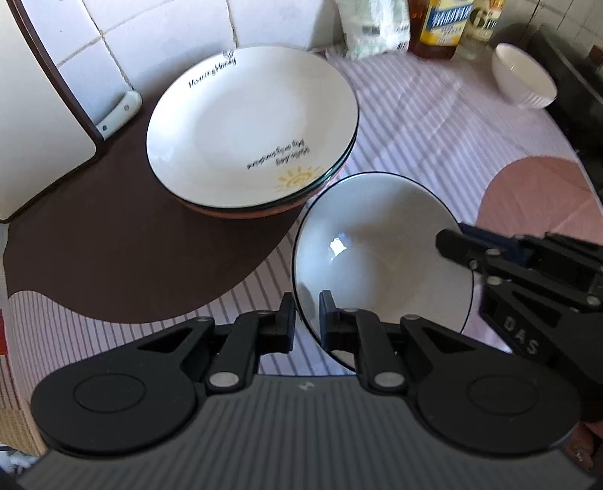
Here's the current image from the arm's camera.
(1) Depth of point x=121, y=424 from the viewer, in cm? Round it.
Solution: 4 centimeters
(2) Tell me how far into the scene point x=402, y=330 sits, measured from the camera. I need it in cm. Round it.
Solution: 8 centimeters
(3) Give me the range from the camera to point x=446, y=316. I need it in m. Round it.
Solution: 0.16 meters
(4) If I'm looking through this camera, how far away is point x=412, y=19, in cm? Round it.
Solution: 29 centimeters
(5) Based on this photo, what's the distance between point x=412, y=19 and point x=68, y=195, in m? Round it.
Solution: 0.52 meters
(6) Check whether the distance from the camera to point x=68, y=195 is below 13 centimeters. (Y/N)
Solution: N
